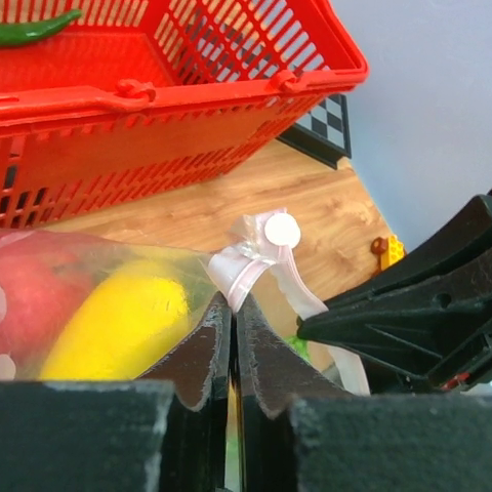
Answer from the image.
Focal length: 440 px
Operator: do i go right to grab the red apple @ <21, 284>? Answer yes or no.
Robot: no
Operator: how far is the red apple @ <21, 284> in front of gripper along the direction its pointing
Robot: 6.7 cm
